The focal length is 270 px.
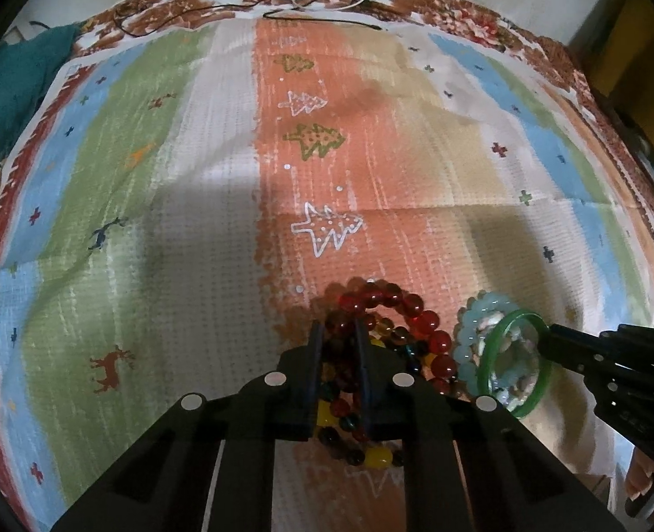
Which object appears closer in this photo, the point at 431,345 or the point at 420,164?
the point at 431,345

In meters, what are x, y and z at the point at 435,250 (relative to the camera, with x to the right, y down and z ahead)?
(0.069, -0.010, 0.163)

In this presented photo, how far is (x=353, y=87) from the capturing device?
0.23 meters

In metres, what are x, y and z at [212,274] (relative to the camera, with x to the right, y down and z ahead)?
(-0.063, 0.005, 0.140)

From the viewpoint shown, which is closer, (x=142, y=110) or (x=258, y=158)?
(x=258, y=158)

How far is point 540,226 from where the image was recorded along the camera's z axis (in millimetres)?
188

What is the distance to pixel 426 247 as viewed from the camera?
163 mm

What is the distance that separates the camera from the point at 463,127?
8.69 inches

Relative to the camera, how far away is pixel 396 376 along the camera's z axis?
0.08 m

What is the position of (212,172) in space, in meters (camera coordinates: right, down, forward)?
(-0.072, -0.058, 0.151)

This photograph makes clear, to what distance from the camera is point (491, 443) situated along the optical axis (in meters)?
0.04

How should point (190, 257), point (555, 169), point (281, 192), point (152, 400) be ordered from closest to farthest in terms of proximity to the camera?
point (152, 400) → point (190, 257) → point (281, 192) → point (555, 169)

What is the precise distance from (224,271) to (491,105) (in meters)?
0.36

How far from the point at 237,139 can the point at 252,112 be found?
0.04m

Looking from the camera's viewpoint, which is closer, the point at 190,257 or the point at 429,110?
the point at 190,257

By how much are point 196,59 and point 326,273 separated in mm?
300

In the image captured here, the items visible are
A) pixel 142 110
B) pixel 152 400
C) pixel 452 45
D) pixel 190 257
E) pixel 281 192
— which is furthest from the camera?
pixel 452 45

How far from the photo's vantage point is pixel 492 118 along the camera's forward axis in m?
0.24

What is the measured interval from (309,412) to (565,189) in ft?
1.13

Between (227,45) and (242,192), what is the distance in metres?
0.25

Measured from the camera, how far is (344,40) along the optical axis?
0.27m

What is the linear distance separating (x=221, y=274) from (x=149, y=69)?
1.005ft

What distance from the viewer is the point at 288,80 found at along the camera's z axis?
215mm
